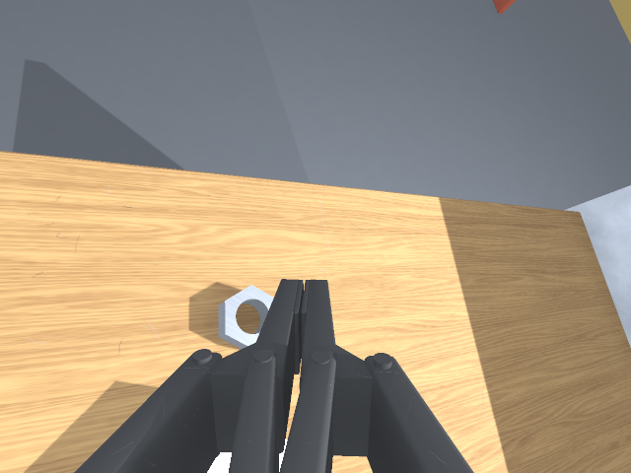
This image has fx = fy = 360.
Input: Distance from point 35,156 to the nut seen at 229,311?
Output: The distance is about 0.16 meters.
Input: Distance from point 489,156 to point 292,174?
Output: The distance is about 1.14 meters.
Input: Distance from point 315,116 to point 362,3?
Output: The distance is about 0.81 meters.
